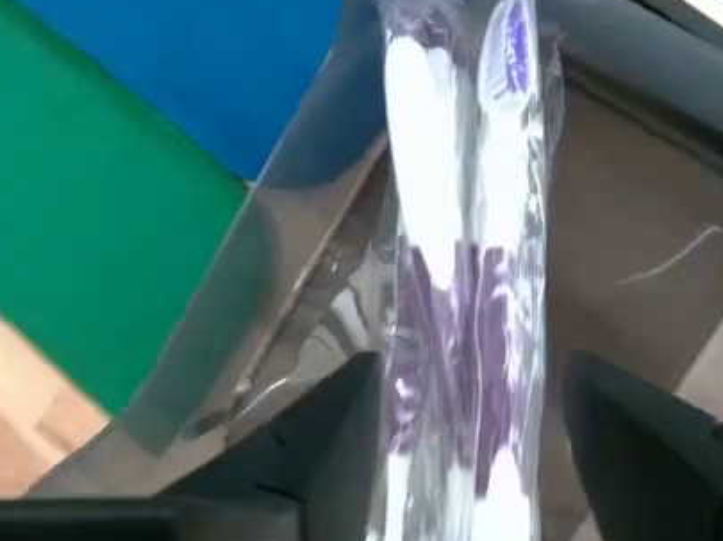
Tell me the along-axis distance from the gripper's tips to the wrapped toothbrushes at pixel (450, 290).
About 2.8 centimetres
